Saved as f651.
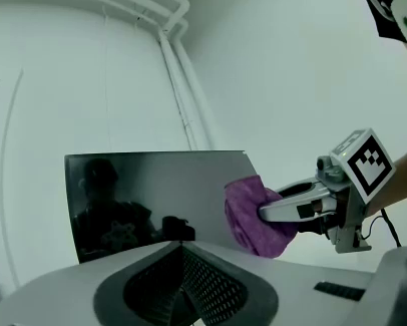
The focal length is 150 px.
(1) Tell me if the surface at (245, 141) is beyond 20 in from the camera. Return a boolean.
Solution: True
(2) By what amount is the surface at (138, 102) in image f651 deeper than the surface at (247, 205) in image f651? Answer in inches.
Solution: 24.6 in.
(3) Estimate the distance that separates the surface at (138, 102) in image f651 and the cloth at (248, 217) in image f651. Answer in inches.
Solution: 36.1 in.
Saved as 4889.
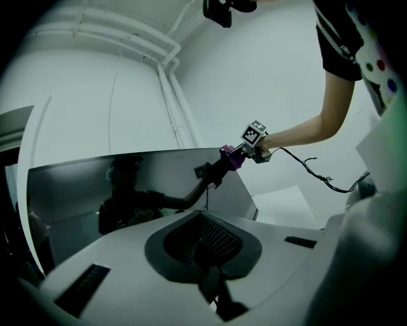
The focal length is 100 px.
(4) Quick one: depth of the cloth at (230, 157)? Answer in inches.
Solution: 17.3 in.
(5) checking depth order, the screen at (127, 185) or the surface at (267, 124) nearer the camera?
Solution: The screen at (127, 185).
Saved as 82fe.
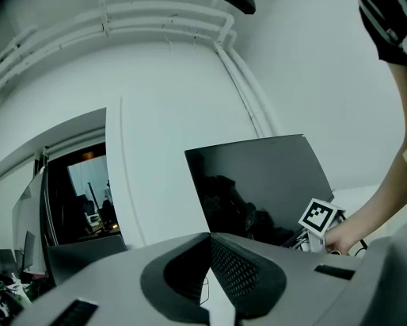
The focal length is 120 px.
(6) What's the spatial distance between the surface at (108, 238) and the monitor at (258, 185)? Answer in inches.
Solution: 26.7 in.
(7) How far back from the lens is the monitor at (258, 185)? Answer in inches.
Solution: 13.3 in.
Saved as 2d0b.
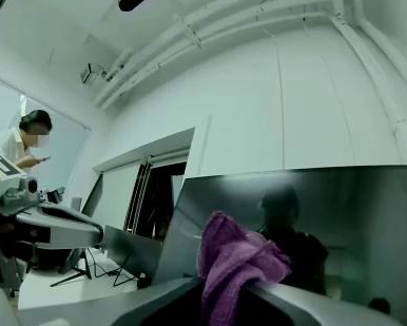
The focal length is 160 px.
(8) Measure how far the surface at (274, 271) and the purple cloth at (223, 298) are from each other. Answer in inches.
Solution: 1.7 in.
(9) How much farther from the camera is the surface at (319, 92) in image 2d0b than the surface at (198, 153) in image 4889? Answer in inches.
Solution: 16.2 in.
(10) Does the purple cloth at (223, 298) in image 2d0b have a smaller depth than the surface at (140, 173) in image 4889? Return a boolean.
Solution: True
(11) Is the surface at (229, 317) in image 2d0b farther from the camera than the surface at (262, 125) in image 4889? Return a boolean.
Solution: False
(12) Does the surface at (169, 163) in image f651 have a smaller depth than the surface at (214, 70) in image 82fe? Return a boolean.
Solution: True
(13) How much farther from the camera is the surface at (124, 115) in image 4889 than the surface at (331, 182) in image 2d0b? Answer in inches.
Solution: 12.8 in.
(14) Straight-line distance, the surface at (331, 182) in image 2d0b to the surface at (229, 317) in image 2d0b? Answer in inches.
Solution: 10.1 in.
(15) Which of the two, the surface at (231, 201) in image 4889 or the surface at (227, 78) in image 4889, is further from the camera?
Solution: The surface at (227, 78) in image 4889.
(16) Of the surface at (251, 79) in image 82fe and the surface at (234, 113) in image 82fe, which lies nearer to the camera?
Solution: The surface at (234, 113) in image 82fe.
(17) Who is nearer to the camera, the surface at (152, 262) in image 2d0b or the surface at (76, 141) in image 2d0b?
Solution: The surface at (152, 262) in image 2d0b.
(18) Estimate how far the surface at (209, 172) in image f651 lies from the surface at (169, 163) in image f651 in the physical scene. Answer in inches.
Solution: 5.2 in.
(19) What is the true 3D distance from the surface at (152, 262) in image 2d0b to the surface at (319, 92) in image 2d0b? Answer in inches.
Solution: 51.0 in.
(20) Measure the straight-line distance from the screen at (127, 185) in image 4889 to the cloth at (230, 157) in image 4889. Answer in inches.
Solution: 15.9 in.
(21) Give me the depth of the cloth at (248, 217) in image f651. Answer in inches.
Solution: 8.8 in.
